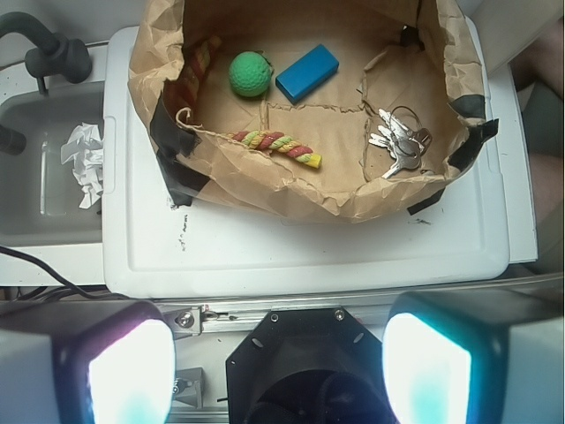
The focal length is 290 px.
Work out how far the surface at (84, 148) is from the camera's viewpoint. Answer: approx. 321 mm
Range to the surface at (225, 115)? Answer: approx. 304 mm
What's the camera depth reading for the surface at (84, 104)? Answer: approx. 325 mm
Quick one: depth of the surface at (102, 160)? Answer: approx. 308 mm
